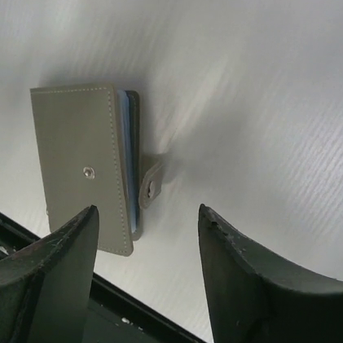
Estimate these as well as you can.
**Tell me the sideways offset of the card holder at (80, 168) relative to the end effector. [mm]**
43 millimeters to the left.

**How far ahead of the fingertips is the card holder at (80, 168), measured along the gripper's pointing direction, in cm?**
4.6 centimeters.

